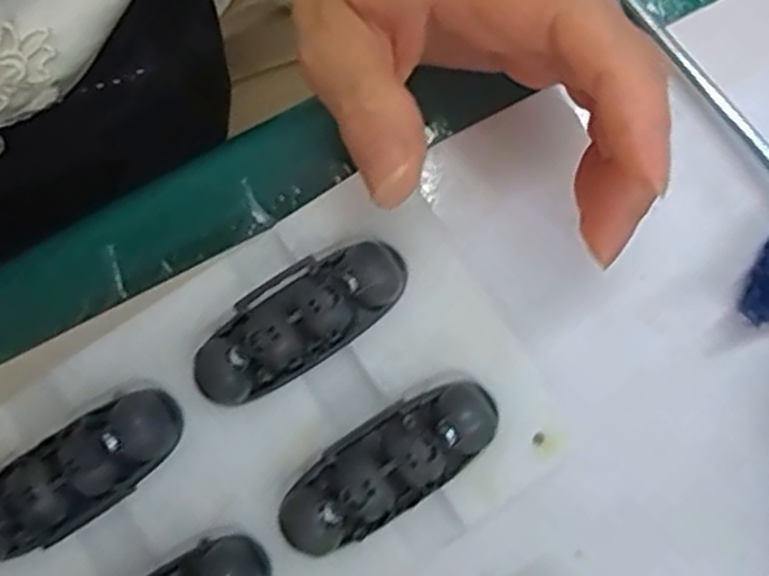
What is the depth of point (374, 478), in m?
0.201
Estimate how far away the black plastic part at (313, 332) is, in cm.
21.6
